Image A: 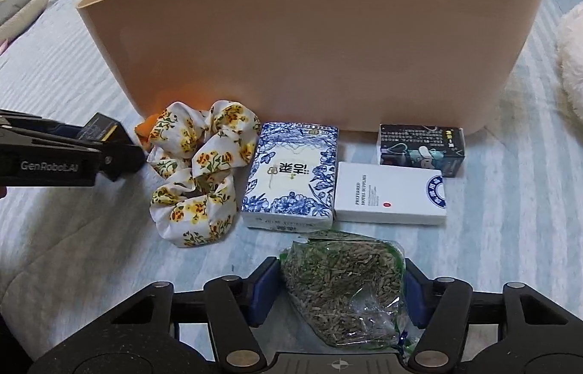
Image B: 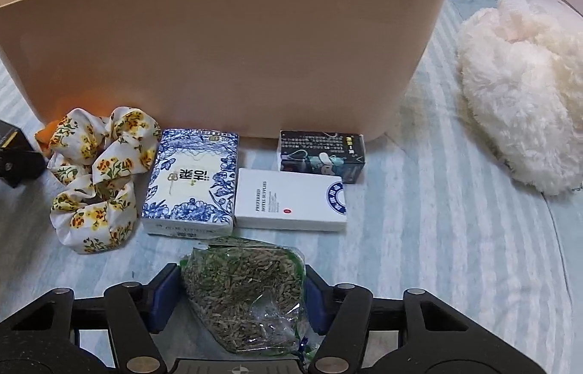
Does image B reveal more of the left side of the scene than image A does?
no
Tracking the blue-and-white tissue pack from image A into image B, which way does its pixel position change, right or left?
left
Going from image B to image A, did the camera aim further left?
yes
